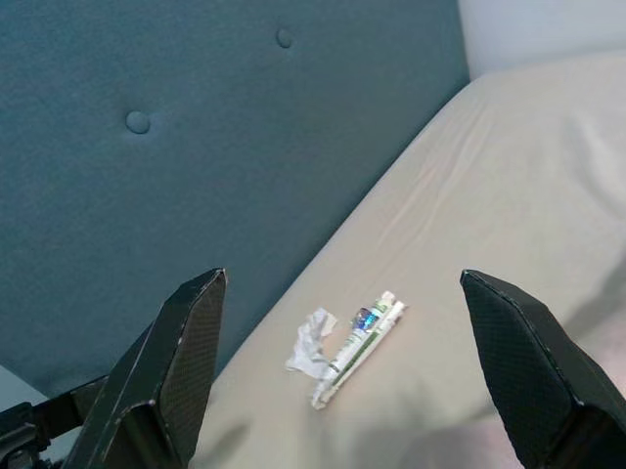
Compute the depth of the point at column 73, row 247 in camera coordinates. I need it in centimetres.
approx. 37.5cm

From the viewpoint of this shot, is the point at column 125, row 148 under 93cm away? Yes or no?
yes

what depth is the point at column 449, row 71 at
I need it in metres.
approx. 0.843m

